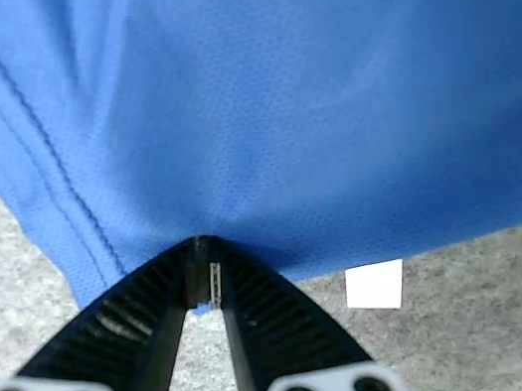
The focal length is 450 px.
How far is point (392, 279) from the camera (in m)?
0.13
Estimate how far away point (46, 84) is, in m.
0.10
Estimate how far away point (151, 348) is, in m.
0.09
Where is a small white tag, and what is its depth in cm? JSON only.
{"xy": [374, 284], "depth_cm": 13.0}
